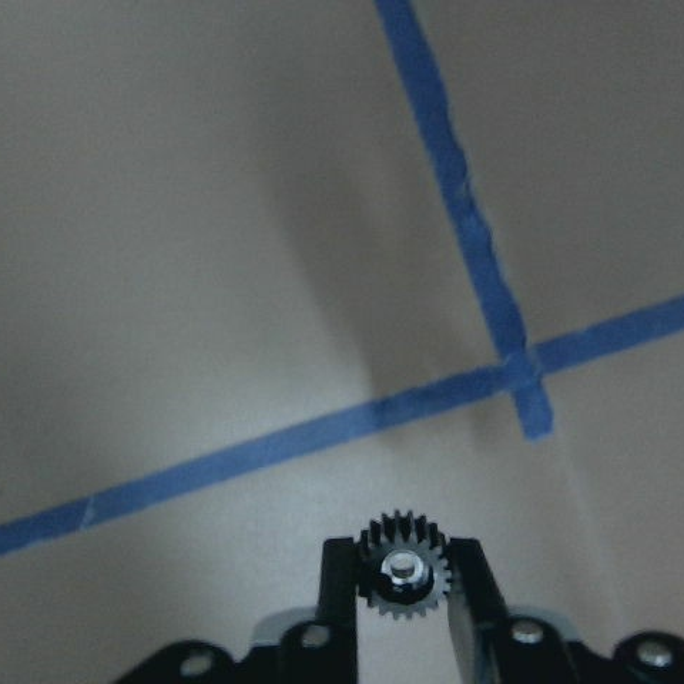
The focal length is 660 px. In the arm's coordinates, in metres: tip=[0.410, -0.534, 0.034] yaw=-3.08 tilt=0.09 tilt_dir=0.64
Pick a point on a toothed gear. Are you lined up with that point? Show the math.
Toothed gear: at (401, 547)
Going straight down, the gripper lands at: (401, 510)
Error right in the picture ~ 0.001 m
Error up in the picture ~ 0.016 m, after correcting for the viewing angle (in raw pixels, the point is below the landing spot)
Picture right, in the arm's axes = (cos(yaw), sin(yaw)) = (cos(-3.08), sin(-3.08)) = (-0.998, -0.062)
Picture up, in the arm's axes = (-sin(yaw), cos(yaw)) = (0.062, -0.998)
Move = error right * picture right + error up * picture up = 0.001 * (-0.998, -0.062) + 0.016 * (0.062, -0.998) = (0.000, -0.016) m
Target = tip + move = (0.410, -0.534) + (0.000, -0.016) = (0.410, -0.550) m
Distance to move = sqrt(0.000**2 + (-0.016)**2) = 0.016 m
Lined up (within 0.02 m)? 0.016 < 0.02, so yes
